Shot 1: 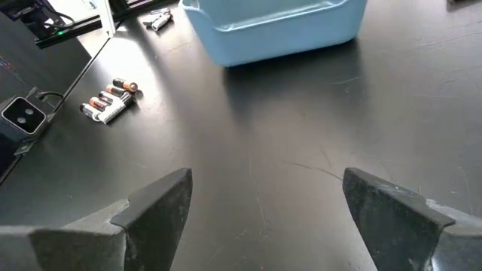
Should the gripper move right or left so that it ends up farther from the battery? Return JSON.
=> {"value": "right"}
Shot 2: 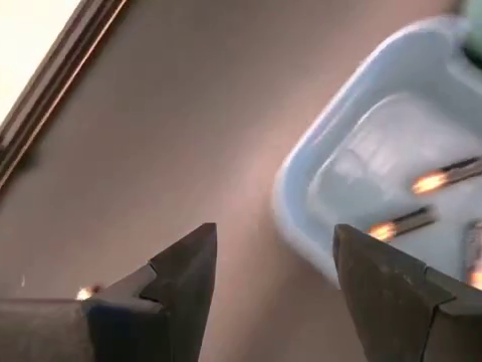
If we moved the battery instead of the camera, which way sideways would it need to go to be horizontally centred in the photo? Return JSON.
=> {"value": "left"}
